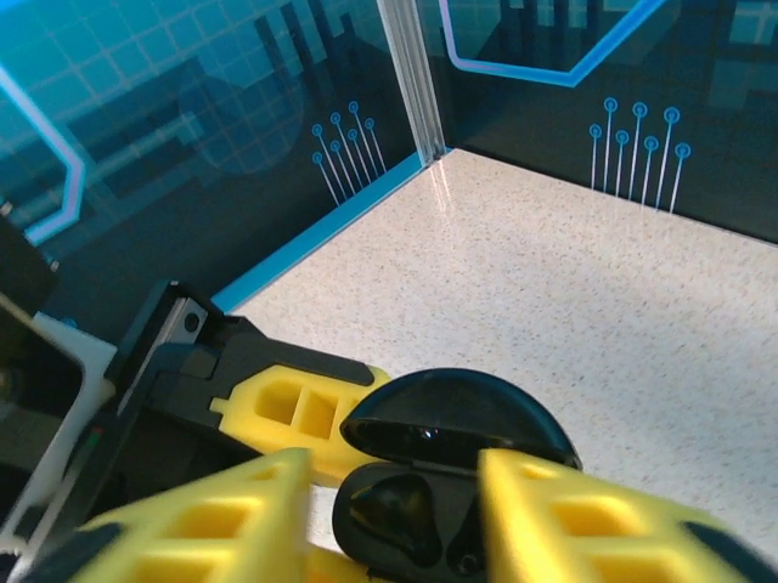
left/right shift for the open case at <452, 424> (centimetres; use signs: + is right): 1.0
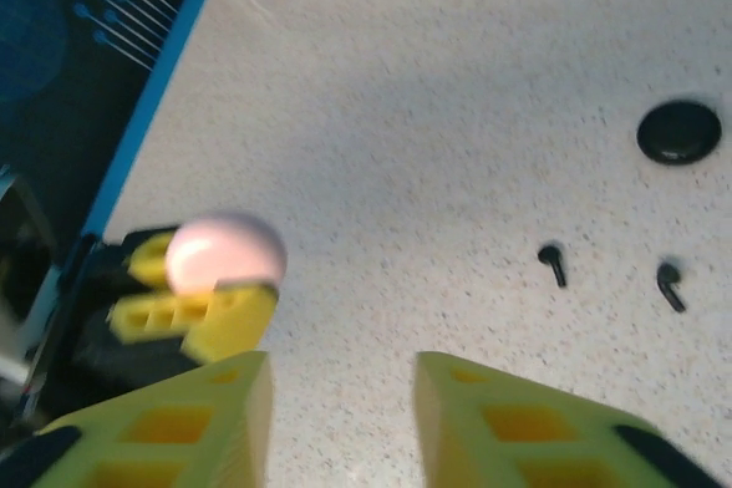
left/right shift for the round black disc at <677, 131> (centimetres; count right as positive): 23.4
